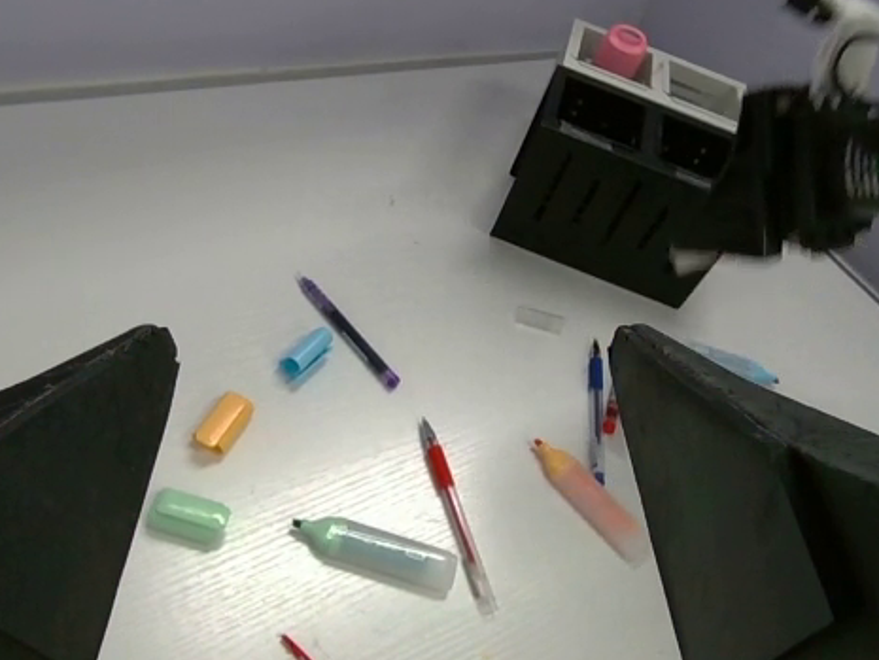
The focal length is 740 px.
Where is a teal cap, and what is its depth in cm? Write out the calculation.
Position in the image: (303, 360)
Edges: (284, 375), (332, 335)
Apparent span = sqrt((332 - 284)^2 + (375 - 335)^2) = 62 px
True span ≈ 4.3 cm
Depth = focal length * true span / apparent span = 740 * 4.3 / 62 = 51.3 cm
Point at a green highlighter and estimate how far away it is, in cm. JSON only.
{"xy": [180, 513], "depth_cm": 41.7}
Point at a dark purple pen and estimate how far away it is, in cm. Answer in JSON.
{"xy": [307, 284], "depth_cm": 57.2}
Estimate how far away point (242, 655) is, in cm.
38.9
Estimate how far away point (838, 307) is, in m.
0.744
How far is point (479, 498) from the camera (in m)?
0.490
